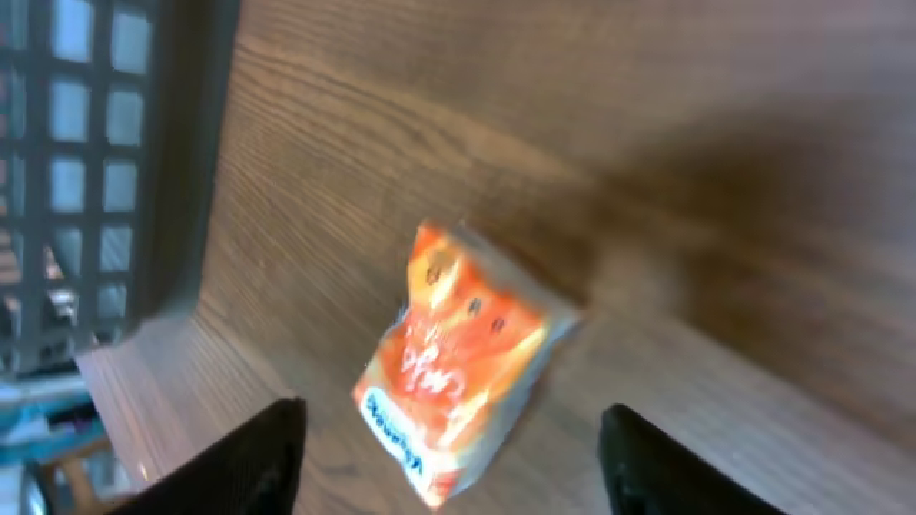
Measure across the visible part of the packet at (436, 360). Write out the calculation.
Real span ≈ 4.9 cm
Edge pixels: (388, 331), (520, 411)
Span in pixels = √((520 - 388)² + (411 - 331)²) = 154 px
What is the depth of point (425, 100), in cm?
17.6
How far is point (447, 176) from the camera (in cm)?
17.1
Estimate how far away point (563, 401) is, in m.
0.146
